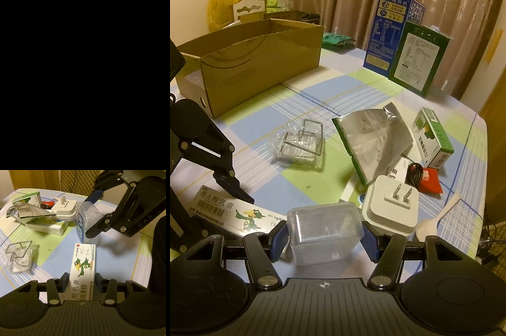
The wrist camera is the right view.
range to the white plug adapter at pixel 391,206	19.5 centimetres
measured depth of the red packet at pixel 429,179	28.3 centimetres
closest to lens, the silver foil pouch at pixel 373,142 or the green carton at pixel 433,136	the silver foil pouch
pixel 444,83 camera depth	120.2 centimetres
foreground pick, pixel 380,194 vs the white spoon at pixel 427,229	pixel 380,194
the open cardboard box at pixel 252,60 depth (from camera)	30.5 centimetres
